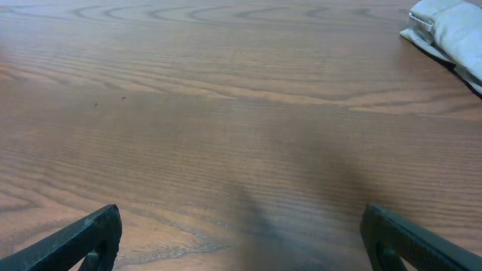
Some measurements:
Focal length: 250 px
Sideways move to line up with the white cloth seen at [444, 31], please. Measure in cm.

26.8 right

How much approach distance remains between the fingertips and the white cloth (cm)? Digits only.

27.5

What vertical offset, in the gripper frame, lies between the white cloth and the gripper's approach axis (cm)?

6.3 up

